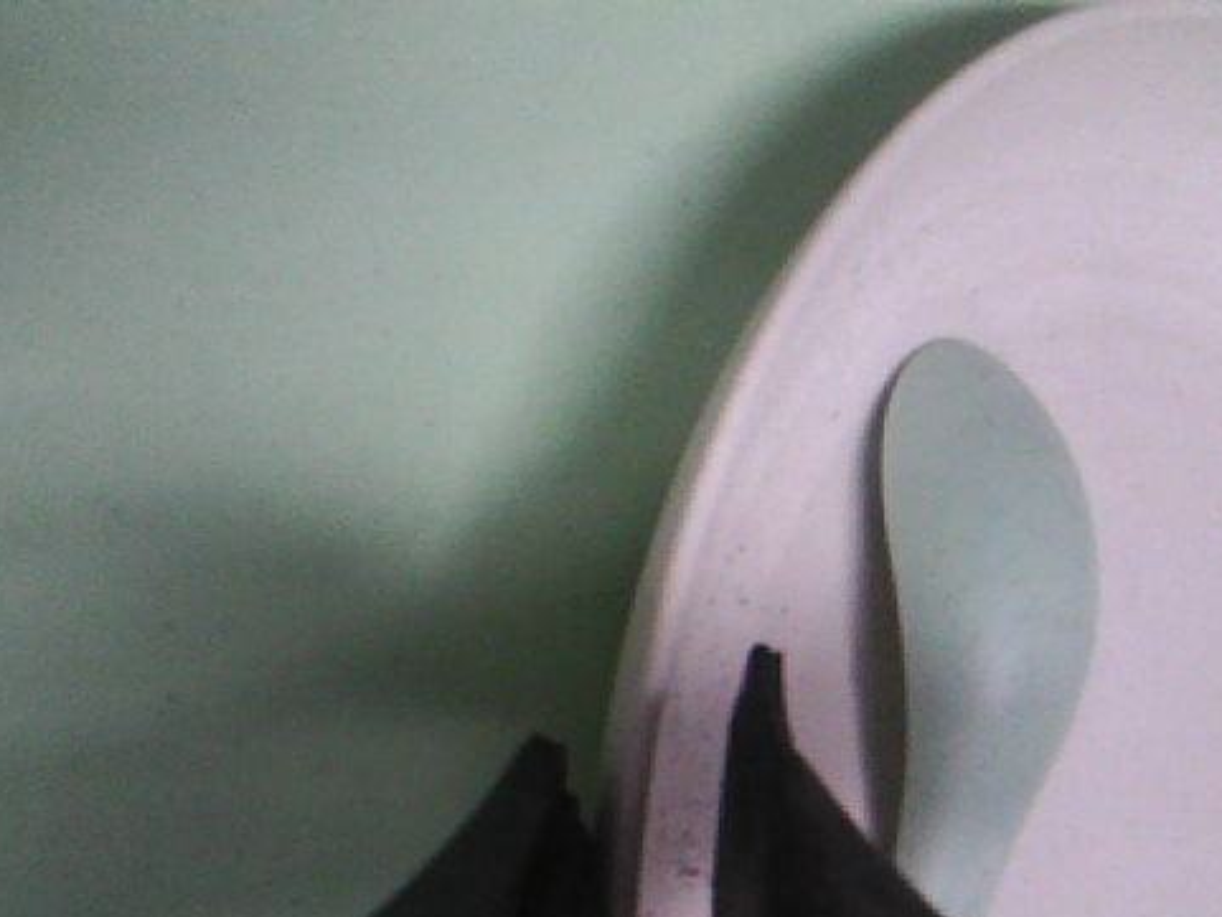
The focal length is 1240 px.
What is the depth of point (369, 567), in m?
0.135
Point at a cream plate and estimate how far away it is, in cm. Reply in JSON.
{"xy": [1154, 196], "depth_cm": 18.7}
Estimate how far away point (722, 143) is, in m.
0.160
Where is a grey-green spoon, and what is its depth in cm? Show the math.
Position in the image: (992, 544)
Edge pixels: (982, 352), (1003, 867)
Apparent size = sqrt((1003 - 982)^2 + (867 - 352)^2) = 515 px
Real size ≈ 7.2 cm
Depth = focal length * real size / apparent size = 1240 * 7.2 / 515 = 17.3 cm
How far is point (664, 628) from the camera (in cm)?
12.9
